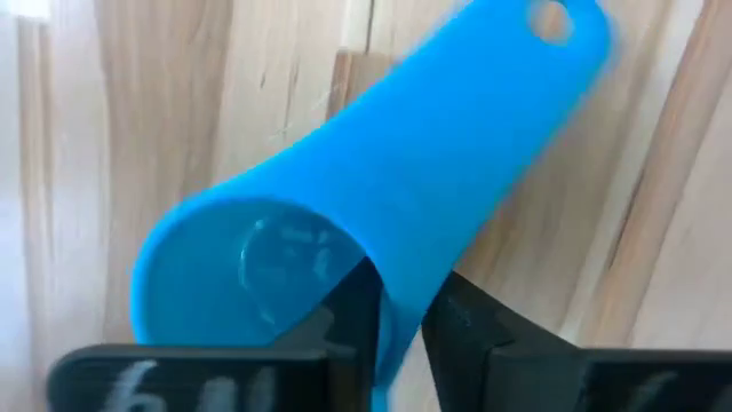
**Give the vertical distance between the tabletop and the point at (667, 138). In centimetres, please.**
0.0 cm

